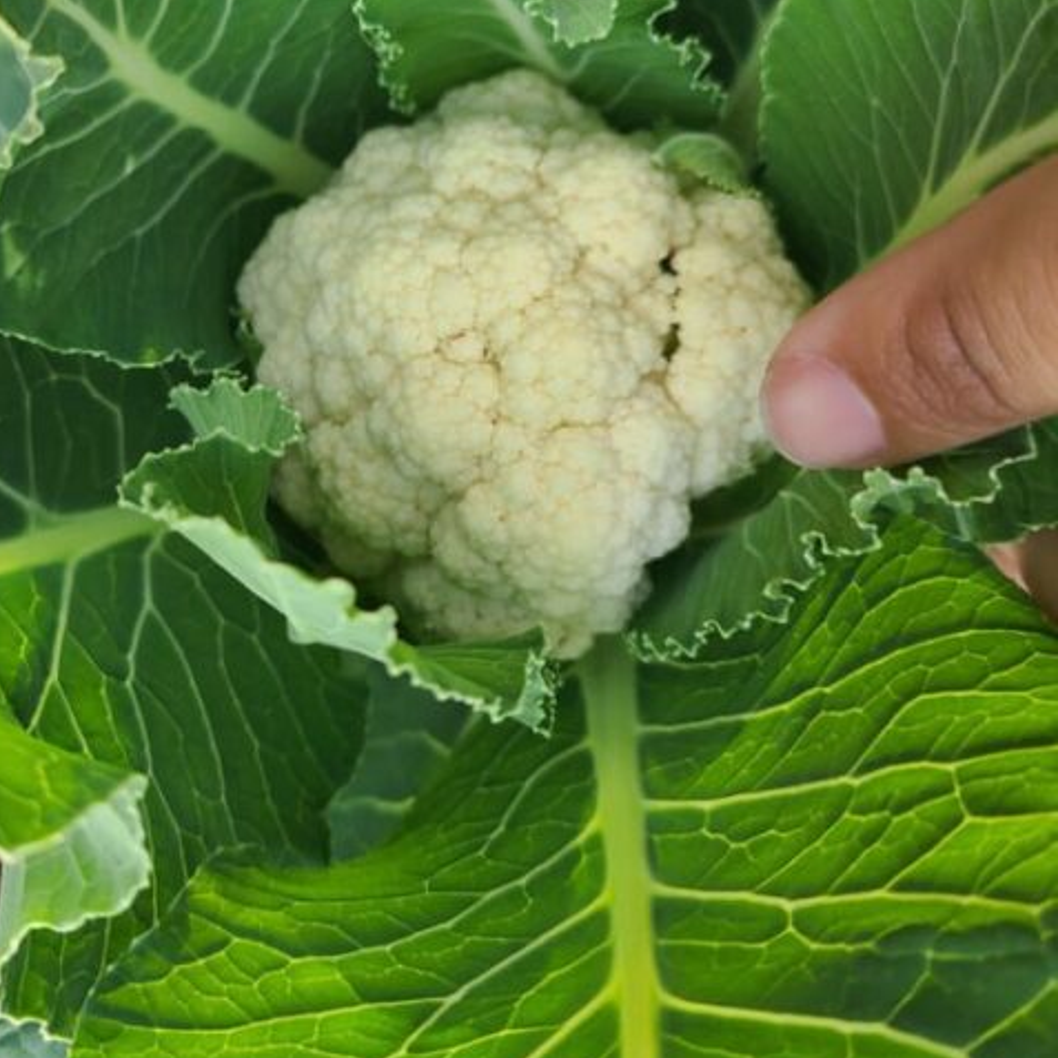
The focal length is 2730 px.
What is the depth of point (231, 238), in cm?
30.8
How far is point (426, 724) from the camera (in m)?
0.322
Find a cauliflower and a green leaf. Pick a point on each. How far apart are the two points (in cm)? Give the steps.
Cauliflower: pixel (515, 360), depth ≈ 28.2 cm
Green leaf: pixel (136, 7), depth ≈ 27.4 cm
Gap in the image plane ≈ 5.2 cm
Depth gap = 28.2 - 27.4 = 0.8 cm
Total distance = √(gap in the image plane² + depth gap²) = √(5.2² + 0.8²) = 5.3 cm
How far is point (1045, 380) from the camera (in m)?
0.247
